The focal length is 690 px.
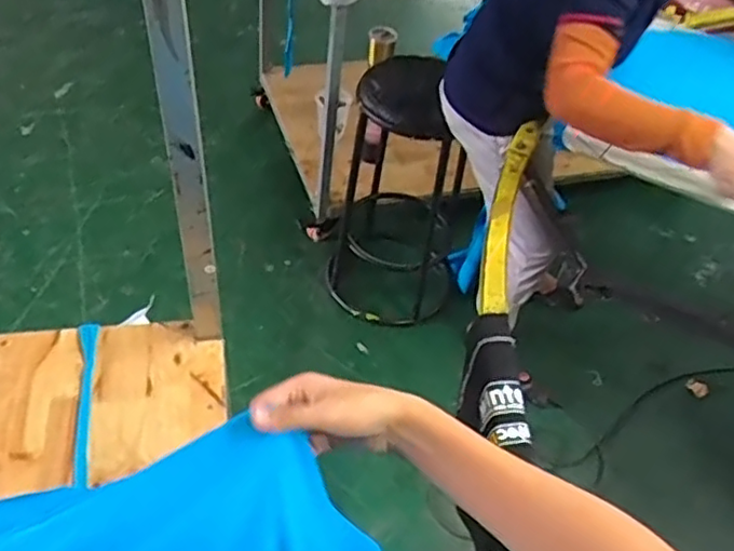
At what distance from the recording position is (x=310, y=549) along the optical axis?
1.669 ft

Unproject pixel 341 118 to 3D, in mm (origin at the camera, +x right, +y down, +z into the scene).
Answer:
(-77, -480, 2097)

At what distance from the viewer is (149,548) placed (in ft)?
1.56

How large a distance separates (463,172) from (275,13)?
941mm

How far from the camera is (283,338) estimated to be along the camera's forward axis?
1.84 meters

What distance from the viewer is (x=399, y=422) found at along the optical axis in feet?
1.76

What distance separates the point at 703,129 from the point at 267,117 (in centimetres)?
158.9

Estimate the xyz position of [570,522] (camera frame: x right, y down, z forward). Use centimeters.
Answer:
(14.7, 17.9, 49.8)

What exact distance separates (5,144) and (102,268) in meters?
0.69

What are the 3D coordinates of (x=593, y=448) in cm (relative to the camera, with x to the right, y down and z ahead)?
(58.8, 45.1, 178.6)

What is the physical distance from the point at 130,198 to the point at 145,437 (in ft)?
5.11

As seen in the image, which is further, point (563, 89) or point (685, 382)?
point (685, 382)

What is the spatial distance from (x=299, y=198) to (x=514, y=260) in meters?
0.89

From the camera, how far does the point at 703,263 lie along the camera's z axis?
2.45m

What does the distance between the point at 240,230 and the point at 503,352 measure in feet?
4.90

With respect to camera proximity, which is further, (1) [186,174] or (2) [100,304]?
(2) [100,304]

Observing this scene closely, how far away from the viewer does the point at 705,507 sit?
180.4 cm

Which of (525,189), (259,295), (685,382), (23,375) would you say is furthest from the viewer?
(685,382)

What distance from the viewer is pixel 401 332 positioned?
6.247 ft

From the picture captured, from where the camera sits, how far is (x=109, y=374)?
78.5 cm

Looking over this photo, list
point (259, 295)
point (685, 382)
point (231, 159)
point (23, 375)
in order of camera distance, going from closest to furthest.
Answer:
1. point (23, 375)
2. point (259, 295)
3. point (685, 382)
4. point (231, 159)

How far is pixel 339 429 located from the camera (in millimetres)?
532

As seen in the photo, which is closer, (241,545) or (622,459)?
(241,545)
